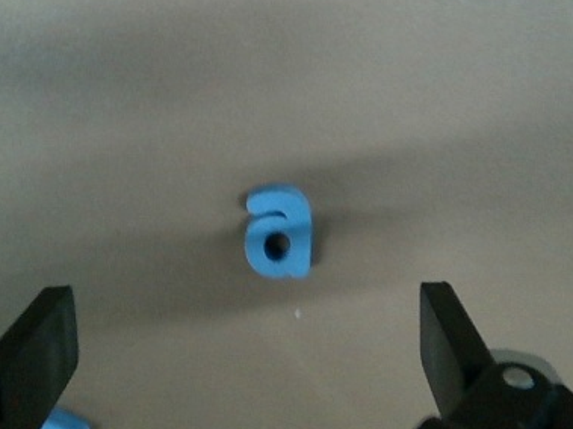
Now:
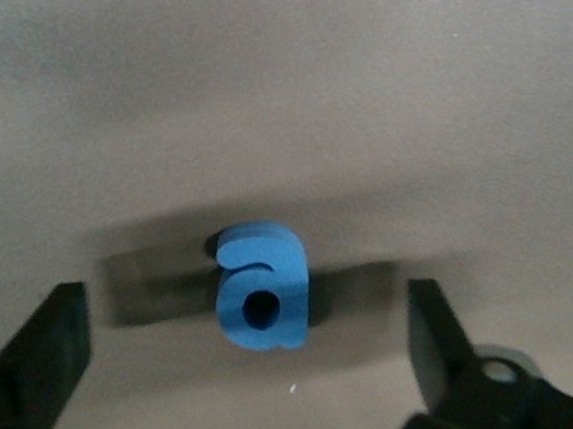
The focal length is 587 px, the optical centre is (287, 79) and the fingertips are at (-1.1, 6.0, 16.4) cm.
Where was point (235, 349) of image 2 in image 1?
[256, 276]
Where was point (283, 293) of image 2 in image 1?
[293, 234]
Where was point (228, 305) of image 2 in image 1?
[252, 243]
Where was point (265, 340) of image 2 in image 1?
[279, 270]
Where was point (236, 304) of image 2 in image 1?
[258, 242]
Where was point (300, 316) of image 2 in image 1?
[305, 252]
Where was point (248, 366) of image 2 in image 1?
[265, 292]
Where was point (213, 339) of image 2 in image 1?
[239, 266]
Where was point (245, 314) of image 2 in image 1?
[265, 250]
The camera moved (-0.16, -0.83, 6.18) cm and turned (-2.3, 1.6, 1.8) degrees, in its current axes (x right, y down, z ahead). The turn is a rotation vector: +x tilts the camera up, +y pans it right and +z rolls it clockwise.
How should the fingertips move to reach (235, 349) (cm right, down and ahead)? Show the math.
Match in image 1: (256, 276)
Lens distortion: small
Without the rotation = (256, 276) rotated by (2.3, -1.6, -1.8) degrees = (246, 252)
Parallax in y = 252 − 349 = -97 px
Pixels from centre = 252 − 79 = 173 px
Depth = (focal length × move down − pixels from centre × move ahead) ÷ parallax = (587 × (-0.83) − 173 × 6.18) ÷ (-97) = (-487.21 − 1069.14) ÷ (-97) = -1556.35 ÷ (-97) = 16.0 cm
Right of the camera = (x − centre x) × depth ÷ focal length = (235 − 287) × 16.0 ÷ 587 = -1.4 cm
Down from the camera = (y − centre y) × depth ÷ focal length = (349 − 79) × 16.0 ÷ 587 = 7.4 cm
Offset = (right, down, depth) − fingertips = (-1.4, 7.4, 16.0) − (-1.1, 6.0, 16.4) = (-0.3, 1.4, -0.4) cm
Between the fingers? maybe
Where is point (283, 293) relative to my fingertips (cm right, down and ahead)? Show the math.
Match in image 1: (293, 234)
Lens distortion: small
Without the rotation = (293, 234) rotated by (2.3, -1.6, -1.8) degrees = (281, 209)
Parallax in y = 209 − 293 = -84 px
Pixels from centre = 209 − 79 = 130 px
Depth = (focal length × move down − pixels from centre × move ahead) ÷ parallax = (587 × (-0.83) − 130 × 6.18) ÷ (-84) = (-487.21 − 803.4) ÷ (-84) = -1290.61 ÷ (-84) = 15.4 cm
Right of the camera = (x − centre x) × depth ÷ focal length = (283 − 287) × 15.4 ÷ 587 = -0.1 cm
Down from the camera = (y − centre y) × depth ÷ focal length = (293 − 79) × 15.4 ÷ 587 = 5.6 cm
Offset = (right, down, depth) − fingertips = (-0.1, 5.6, 15.4) − (-1.1, 6.0, 16.4) = (1.0, -0.4, -1.0) cm
Between the fingers? yes
